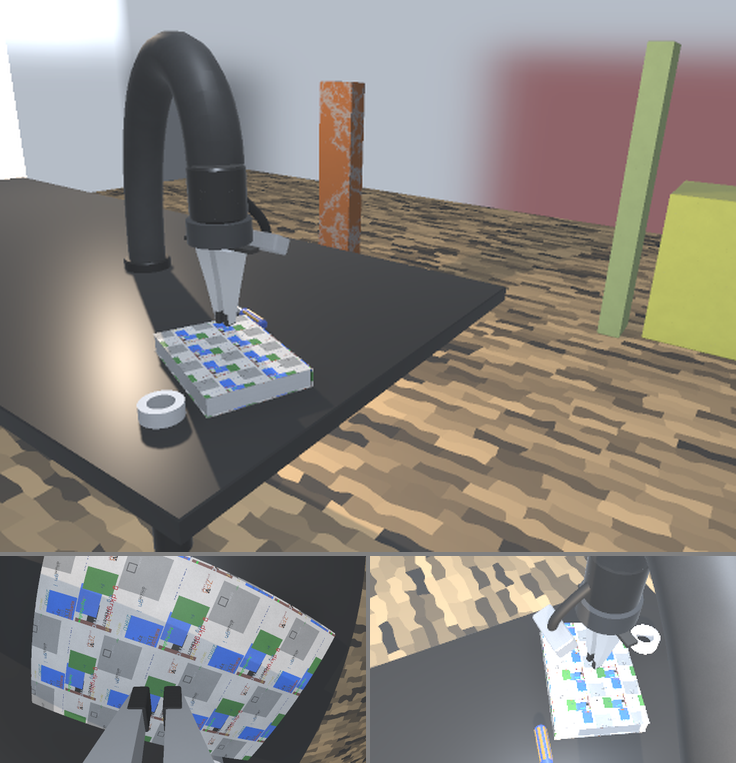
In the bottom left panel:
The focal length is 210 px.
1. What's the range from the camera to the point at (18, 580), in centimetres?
The point at (18, 580) sits about 12.7 cm away.
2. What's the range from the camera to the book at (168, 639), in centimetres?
The book at (168, 639) sits about 13.0 cm away.
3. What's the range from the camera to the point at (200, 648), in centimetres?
The point at (200, 648) sits about 13.4 cm away.
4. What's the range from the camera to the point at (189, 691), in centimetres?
The point at (189, 691) sits about 14.9 cm away.
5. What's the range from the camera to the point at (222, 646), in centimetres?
The point at (222, 646) sits about 13.5 cm away.
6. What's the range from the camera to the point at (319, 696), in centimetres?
The point at (319, 696) sits about 19.6 cm away.
